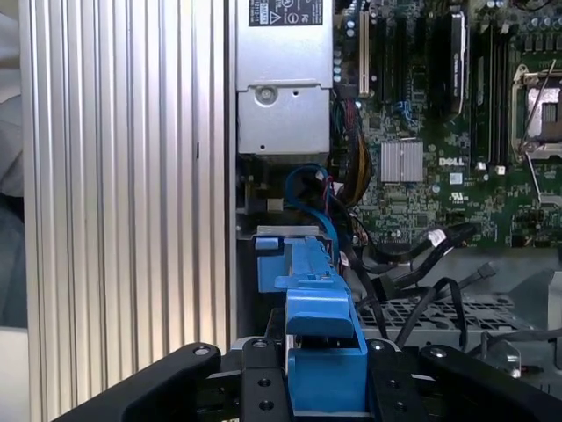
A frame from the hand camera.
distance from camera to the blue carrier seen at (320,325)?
Approximately 10.5 cm
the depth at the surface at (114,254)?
Approximately 41.7 cm
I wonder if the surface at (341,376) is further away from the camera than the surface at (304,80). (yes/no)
No
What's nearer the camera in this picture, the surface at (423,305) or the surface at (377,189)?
The surface at (423,305)
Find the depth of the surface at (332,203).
Approximately 30.7 cm
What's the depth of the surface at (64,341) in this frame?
Approximately 42.8 cm
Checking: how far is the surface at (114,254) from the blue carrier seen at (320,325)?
Approximately 37.8 cm
